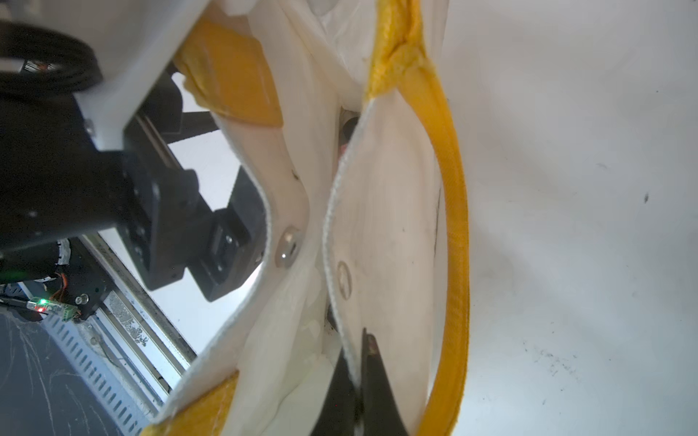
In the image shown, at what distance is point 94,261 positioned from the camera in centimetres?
32.4

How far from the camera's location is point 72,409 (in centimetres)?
32.0

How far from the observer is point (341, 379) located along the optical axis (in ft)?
0.233

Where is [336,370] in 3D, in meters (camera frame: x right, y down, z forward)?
(-0.005, 0.044, 0.075)

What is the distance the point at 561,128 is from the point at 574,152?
28mm

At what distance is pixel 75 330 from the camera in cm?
32.8

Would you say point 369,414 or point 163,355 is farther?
point 163,355

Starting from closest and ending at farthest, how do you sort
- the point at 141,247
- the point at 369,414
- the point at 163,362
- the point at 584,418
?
the point at 369,414, the point at 141,247, the point at 584,418, the point at 163,362

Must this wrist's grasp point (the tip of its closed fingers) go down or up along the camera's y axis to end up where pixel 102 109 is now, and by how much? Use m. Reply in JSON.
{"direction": "up", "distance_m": 0.082}

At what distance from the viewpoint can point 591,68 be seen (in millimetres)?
278

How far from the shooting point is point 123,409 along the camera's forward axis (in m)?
0.314

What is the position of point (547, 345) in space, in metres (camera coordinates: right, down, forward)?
(0.215, 0.133, 0.267)

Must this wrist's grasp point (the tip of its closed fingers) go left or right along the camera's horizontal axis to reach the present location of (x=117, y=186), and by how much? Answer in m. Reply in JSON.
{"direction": "left", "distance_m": 0.095}

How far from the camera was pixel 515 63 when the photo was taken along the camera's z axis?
11.34 inches

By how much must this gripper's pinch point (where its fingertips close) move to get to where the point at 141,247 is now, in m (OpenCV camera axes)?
(-0.093, -0.038, 0.012)

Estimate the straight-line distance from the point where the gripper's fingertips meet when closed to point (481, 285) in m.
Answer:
0.237

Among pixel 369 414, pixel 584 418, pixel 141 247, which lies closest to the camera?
pixel 369 414

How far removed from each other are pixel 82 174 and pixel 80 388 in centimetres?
41.6

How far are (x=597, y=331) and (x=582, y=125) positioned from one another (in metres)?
0.212

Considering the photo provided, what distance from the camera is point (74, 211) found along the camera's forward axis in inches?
3.58

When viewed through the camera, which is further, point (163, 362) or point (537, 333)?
point (163, 362)

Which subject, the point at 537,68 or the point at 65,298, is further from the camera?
the point at 65,298

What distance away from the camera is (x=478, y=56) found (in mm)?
294

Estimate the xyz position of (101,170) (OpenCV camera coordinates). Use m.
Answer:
(-0.094, -0.016, 0.092)

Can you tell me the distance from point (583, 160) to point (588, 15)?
6.26 inches

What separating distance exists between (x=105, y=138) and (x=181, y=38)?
0.135 ft

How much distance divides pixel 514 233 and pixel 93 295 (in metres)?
0.531
